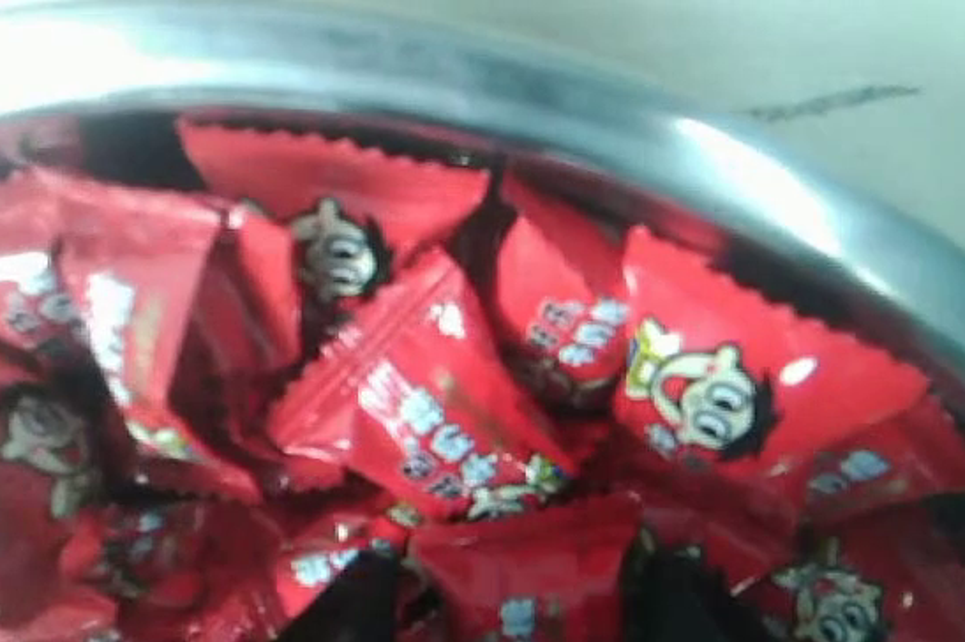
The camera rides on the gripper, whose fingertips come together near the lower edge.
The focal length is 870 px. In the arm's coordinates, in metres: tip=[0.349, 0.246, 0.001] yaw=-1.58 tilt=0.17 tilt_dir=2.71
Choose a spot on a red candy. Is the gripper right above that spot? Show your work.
Red candy: at (438, 427)
Going straight down, the gripper lands at: (524, 617)
Offset right in the image ~ -0.010 m
Offset up in the image ~ 0.033 m
Image right, in the arm's axes = (cos(yaw), sin(yaw)) = (cos(-1.58), sin(-1.58)) = (-0.009, -1.000)
Image up, in the arm's axes = (-sin(yaw), cos(yaw)) = (1.000, -0.009)
Move = offset right * image right + offset up * image up = -0.010 * (-0.009, -1.000) + 0.033 * (1.000, -0.009) = (0.033, 0.010) m
Goal = tip + move = (0.349, 0.246) + (0.033, 0.010) = (0.382, 0.256) m
Length of the move = sqrt(0.033**2 + 0.010**2) = 0.034 m
Lined up (within 0.02 m)? 0.034 >= 0.02, so no
